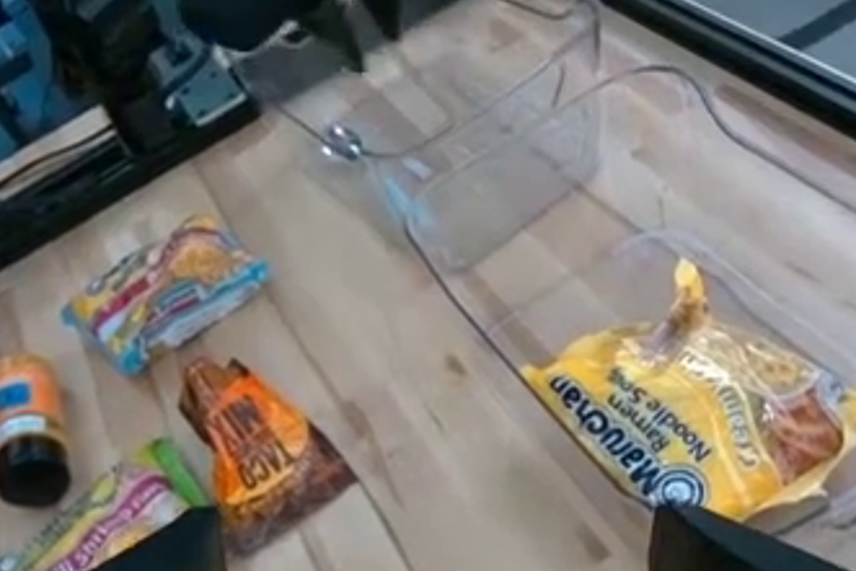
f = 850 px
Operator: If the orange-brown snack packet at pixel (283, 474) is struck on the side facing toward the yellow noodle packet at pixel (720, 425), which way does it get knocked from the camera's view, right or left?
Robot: left
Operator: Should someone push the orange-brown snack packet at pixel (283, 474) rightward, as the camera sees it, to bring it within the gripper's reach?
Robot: yes
